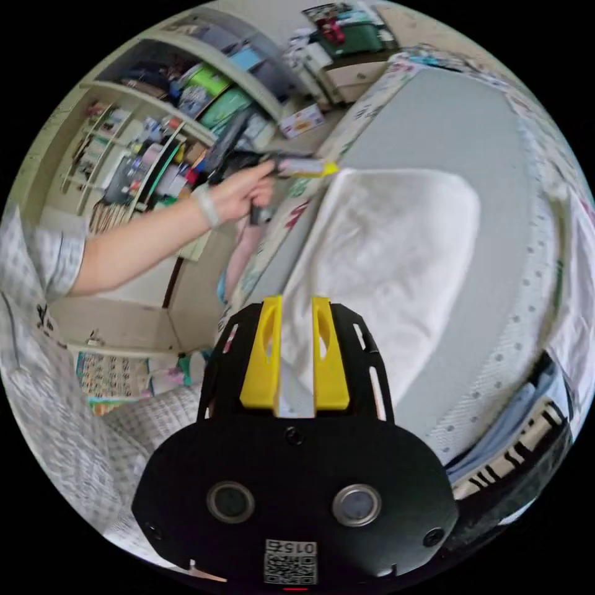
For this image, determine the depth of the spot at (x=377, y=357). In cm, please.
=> 7.5 cm
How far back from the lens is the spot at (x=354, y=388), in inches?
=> 2.5 in
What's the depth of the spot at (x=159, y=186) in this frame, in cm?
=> 108.6 cm
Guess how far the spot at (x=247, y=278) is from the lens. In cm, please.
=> 40.6 cm
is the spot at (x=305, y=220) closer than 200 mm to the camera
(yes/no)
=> no
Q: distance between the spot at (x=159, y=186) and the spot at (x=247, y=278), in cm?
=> 165.4 cm
